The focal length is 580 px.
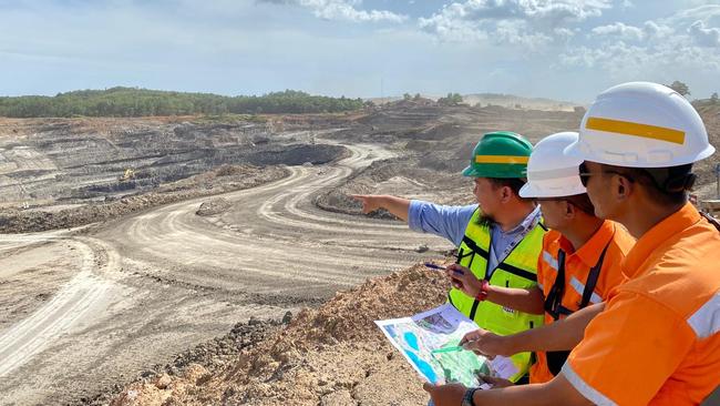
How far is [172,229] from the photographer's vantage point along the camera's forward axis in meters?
16.6

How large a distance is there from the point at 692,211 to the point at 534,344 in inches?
29.4

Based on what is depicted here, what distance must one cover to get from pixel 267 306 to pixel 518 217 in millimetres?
8484

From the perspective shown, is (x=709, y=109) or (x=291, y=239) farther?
(x=709, y=109)

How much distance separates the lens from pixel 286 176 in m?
25.4

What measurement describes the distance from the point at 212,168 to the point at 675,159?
29.5m

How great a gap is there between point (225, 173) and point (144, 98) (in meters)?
44.6

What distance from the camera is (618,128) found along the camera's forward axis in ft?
5.24

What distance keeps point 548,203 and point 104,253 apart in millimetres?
14207

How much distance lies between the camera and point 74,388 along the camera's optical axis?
7.82 metres

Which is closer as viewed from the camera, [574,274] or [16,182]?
[574,274]

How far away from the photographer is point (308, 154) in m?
32.1

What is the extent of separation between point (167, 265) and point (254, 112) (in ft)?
204

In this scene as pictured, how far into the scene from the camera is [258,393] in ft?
14.4

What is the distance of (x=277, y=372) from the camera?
484 centimetres

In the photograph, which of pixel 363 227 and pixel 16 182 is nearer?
pixel 363 227

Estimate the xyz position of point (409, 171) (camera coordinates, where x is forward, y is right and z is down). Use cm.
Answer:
(2459, 211, -135)

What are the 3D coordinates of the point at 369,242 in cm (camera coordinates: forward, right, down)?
(1448, 24, 99)

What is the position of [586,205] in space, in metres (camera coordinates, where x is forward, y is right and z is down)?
(2.19, 0.86, 0.01)

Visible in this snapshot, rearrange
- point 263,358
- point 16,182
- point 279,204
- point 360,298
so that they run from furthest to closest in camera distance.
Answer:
point 16,182 → point 279,204 → point 360,298 → point 263,358

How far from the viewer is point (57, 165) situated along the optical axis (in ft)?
105

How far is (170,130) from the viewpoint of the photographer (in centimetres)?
4256

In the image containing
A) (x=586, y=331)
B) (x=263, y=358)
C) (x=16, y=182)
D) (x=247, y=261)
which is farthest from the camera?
(x=16, y=182)
